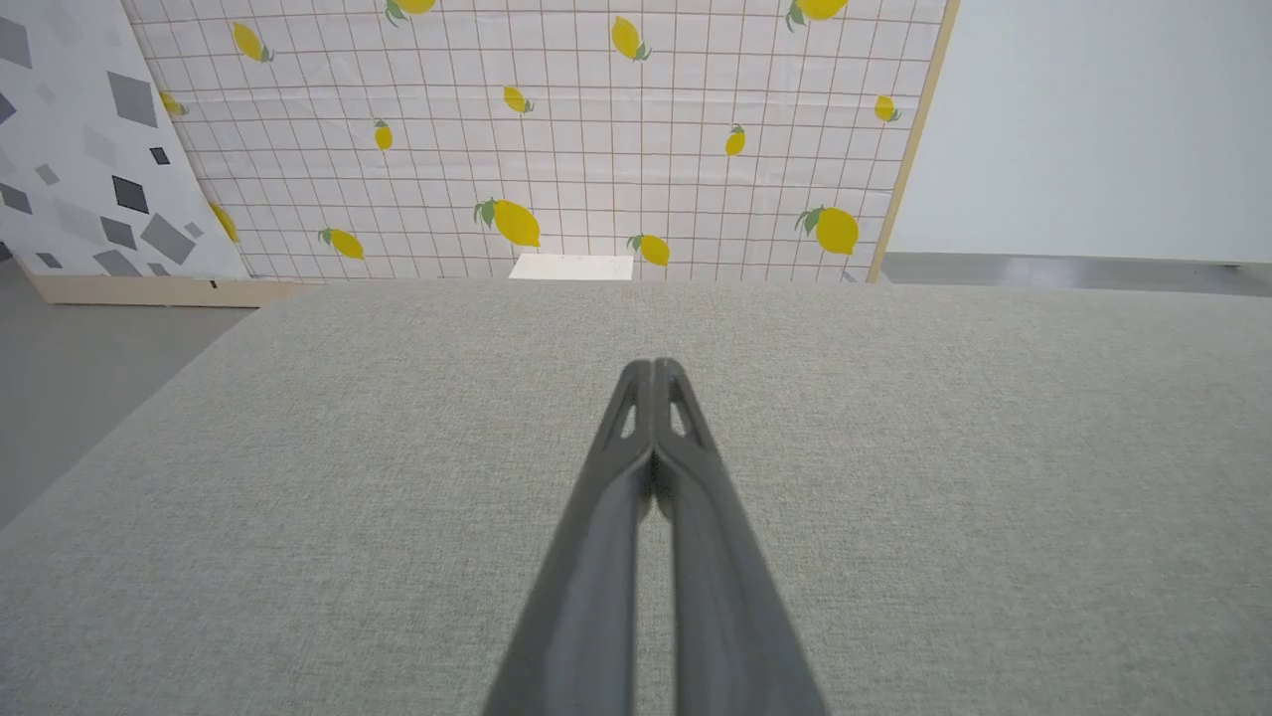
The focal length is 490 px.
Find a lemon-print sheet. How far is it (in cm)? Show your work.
Location: (425, 137)
Edge pixels: (184, 141), (907, 141)
Apparent span = 907 - 184 = 723 px
Actual span ~ 127.3 cm
Depth = focal length * actual span / apparent span = 490 * 127.3 / 723 = 86.3 cm
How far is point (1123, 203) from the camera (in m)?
1.04
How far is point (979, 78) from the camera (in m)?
0.92
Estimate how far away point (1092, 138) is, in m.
0.97
